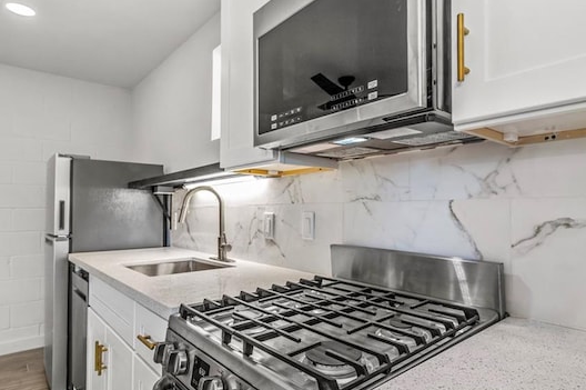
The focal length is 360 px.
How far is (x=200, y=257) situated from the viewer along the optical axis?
2247 millimetres

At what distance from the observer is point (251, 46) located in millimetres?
1365

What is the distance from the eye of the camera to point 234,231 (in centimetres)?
210

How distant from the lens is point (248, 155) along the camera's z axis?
54.5 inches

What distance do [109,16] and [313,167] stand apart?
1.90 m

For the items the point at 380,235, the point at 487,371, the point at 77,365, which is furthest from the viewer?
the point at 77,365

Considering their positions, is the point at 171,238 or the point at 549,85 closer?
the point at 549,85

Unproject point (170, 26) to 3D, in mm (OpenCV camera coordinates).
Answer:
(-825, -1139, 2537)

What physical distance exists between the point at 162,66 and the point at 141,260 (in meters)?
1.80

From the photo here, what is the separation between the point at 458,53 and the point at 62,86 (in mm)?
3752

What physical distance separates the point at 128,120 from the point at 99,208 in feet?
5.09

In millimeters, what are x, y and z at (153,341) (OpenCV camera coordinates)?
(-449, 475, 1177)

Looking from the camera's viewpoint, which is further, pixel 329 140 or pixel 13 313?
pixel 13 313

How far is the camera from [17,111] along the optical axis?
10.8 ft

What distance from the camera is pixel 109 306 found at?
5.39 feet

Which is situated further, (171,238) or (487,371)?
(171,238)

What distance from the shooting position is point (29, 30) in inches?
103

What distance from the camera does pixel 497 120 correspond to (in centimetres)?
70

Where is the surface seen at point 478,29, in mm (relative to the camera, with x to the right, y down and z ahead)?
(374, -331, 720)

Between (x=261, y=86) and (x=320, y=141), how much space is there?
324mm

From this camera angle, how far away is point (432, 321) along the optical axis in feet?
2.85

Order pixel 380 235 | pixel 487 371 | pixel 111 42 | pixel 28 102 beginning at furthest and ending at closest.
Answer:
pixel 28 102 > pixel 111 42 > pixel 380 235 > pixel 487 371

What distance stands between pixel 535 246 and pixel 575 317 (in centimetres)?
19
